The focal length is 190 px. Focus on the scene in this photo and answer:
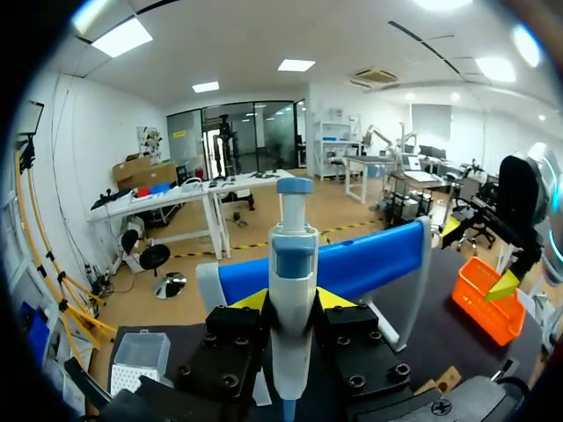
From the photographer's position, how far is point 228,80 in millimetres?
3182

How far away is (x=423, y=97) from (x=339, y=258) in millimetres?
5654

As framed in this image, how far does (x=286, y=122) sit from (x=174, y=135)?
3470 millimetres

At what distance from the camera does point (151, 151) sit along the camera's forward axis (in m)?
3.23

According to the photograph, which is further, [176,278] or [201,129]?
[201,129]

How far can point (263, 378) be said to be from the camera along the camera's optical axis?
0.24 metres

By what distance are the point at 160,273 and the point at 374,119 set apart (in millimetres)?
5912

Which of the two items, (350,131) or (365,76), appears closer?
(365,76)

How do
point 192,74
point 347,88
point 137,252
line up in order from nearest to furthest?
point 137,252
point 192,74
point 347,88

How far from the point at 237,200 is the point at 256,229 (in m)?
0.89

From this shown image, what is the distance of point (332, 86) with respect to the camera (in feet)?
12.65

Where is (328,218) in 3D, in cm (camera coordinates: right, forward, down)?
(53.1, 259.1, -1.9)

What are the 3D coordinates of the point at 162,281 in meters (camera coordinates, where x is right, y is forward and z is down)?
(-1.242, 1.423, 0.600)

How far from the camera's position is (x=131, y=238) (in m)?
1.14

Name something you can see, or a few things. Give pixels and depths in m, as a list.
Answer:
- stand (369, 259): 0.194 m
- pipette (292, 255): 0.096 m

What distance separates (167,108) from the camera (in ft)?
12.84

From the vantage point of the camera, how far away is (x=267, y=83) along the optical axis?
12.625 feet

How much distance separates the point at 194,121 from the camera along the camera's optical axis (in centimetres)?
442.7
